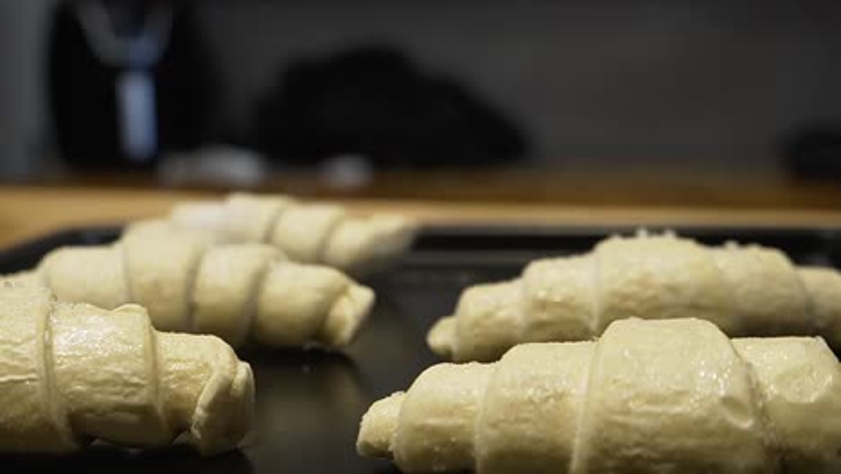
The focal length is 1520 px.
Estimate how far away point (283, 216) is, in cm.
60.8
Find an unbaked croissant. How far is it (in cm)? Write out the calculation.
Pixel: (212, 288)
Endpoints: (15, 277), (367, 313)
Size in the image = sqrt((367 - 15)^2 + (313 - 277)^2) = 354 px
Physical size ≈ 12.5 cm
Depth = focal length * physical size / size in the image = 1520 * 12.5 / 354 = 53.7 cm
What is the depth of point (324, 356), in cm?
54.2
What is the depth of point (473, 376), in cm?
45.6
